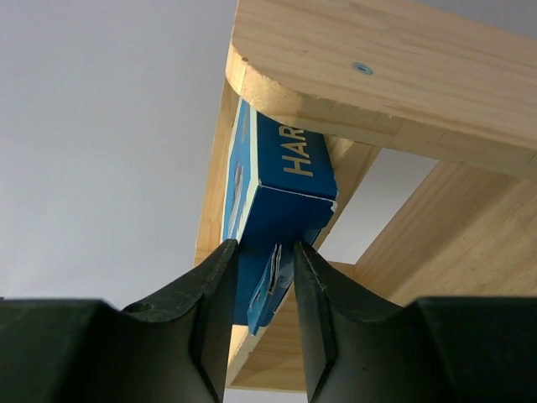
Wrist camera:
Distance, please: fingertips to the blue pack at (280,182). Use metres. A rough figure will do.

0.04

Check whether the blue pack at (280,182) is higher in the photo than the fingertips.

yes

